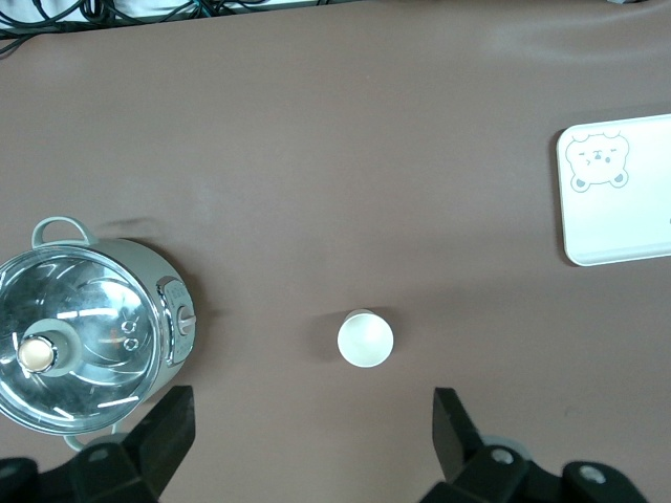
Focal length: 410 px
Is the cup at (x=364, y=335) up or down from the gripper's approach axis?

Shift down.

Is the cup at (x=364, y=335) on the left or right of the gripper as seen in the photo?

It's right for the cup at (x=364, y=335).

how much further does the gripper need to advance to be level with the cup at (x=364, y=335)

395 millimetres in the pointing direction.

